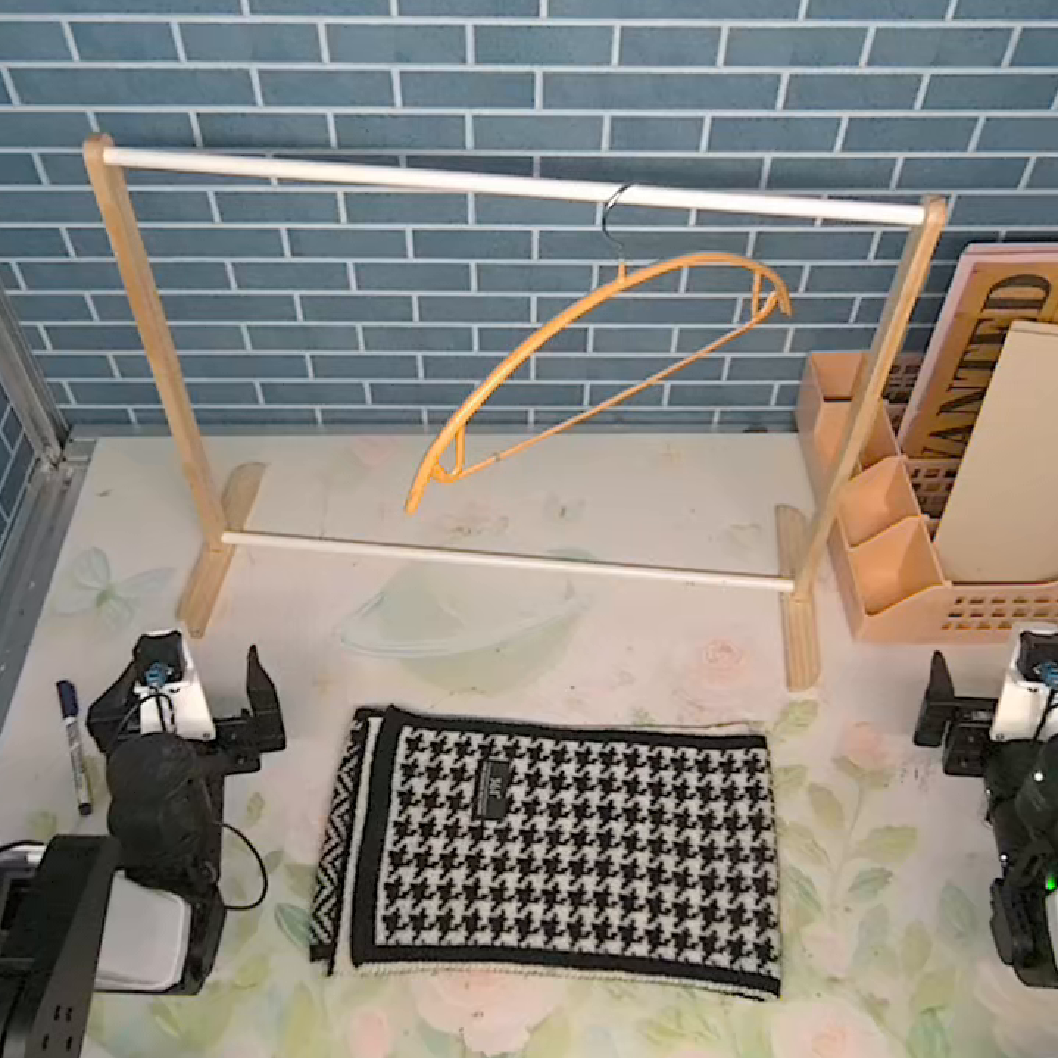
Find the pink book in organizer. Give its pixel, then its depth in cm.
(995, 287), 97.2 cm
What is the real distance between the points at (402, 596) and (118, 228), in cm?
43.6
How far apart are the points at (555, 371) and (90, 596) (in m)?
0.546
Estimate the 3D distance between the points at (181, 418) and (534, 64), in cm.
44.1
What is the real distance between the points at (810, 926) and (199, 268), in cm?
85.0
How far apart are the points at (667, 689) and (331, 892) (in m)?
0.361
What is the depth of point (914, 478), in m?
1.102
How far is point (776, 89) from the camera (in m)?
0.963
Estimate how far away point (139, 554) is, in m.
1.112
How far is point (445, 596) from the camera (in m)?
1.093
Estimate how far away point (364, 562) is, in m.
1.120
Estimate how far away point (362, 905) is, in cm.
87.1
